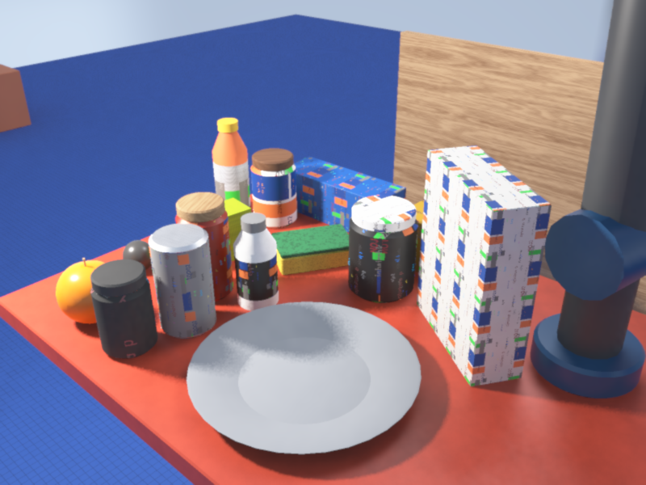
In camera coordinates, the can @ [183, 280] has a depth of 73.9 cm.
The Euclidean distance from the jar @ [274, 187] to the box @ [480, 261] measures 42.0 cm.
The can @ [183, 280] and the bottle @ [256, 263] sit about 9.7 cm from each other.
